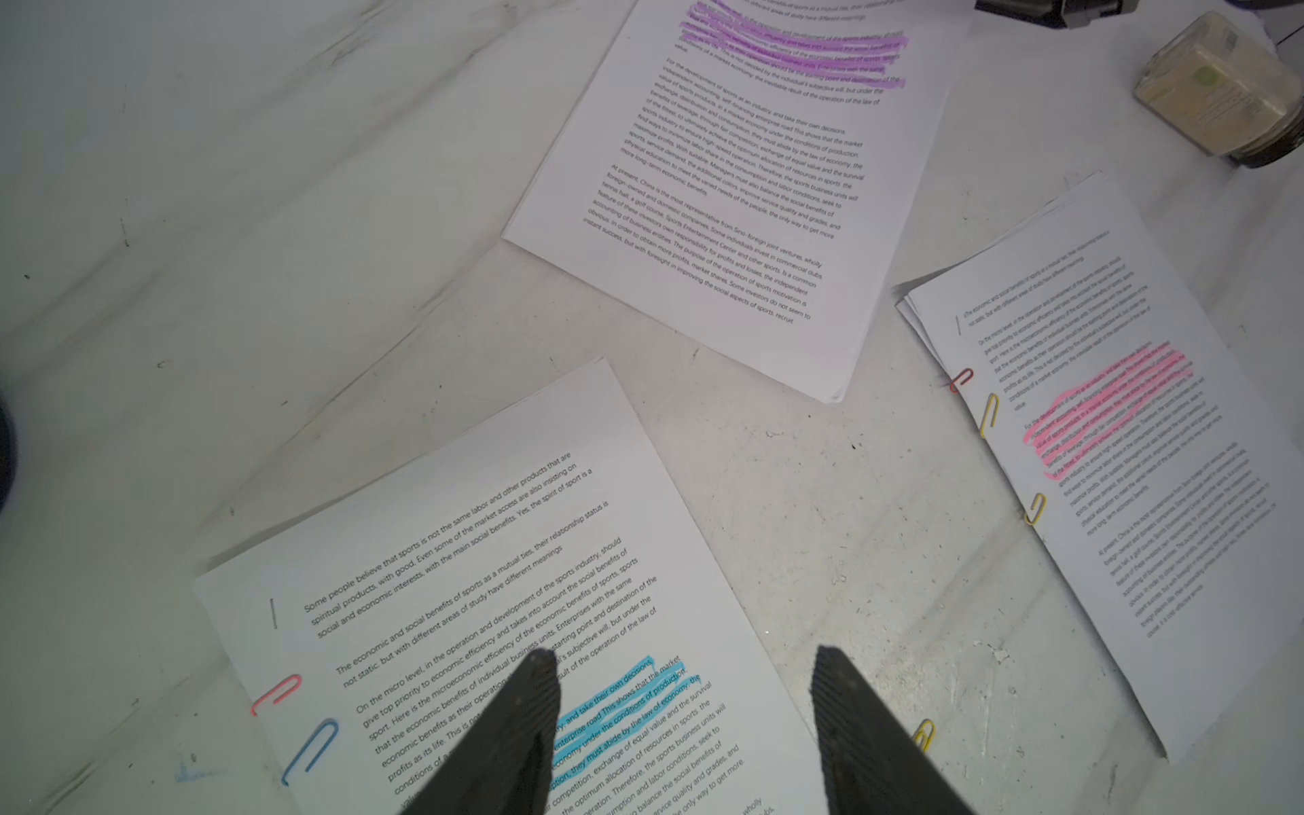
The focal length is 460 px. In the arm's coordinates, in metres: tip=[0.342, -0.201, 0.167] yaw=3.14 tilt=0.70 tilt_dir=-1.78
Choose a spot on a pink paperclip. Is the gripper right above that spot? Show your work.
Pink paperclip: at (277, 693)
Spot straight below the gripper: (626, 577)
Error right in the image ≈ -0.158 m
Error up in the image ≈ -0.044 m
Image right, in the arm's axes = (cos(yaw), sin(yaw)) = (cos(3.14), sin(3.14)) = (-1.000, 0.002)
Image up, in the arm's axes = (-sin(yaw), cos(yaw)) = (-0.002, -1.000)
Move = error right · image right + error up · image up = -0.158 · (-1.000, 0.002) + (-0.044) · (-0.002, -1.000) = (0.158, 0.044) m
New position = tip + move = (0.342, -0.201) + (0.158, 0.044) = (0.500, -0.157) m
Distance to move = √(0.158² + 0.044²) = 0.164 m
Lined up (within 0.02 m)? 0.164 ≥ 0.02, so no
